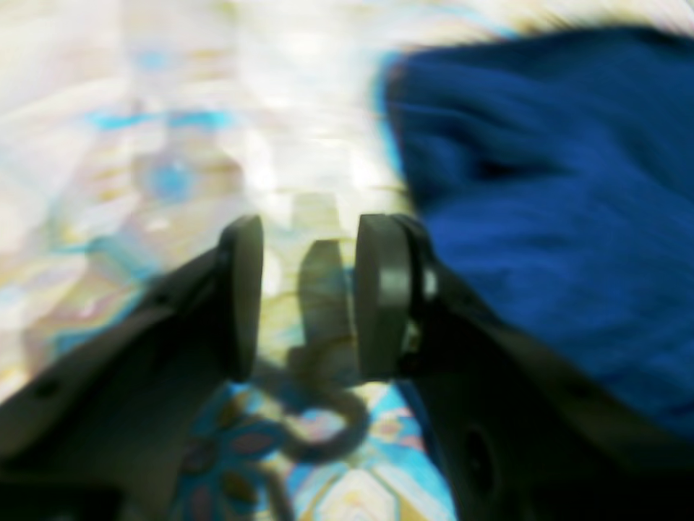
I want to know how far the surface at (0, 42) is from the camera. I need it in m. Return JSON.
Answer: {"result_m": 0.133}
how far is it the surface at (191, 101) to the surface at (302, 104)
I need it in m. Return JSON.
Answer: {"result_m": 0.043}
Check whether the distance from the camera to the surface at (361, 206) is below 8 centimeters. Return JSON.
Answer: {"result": false}
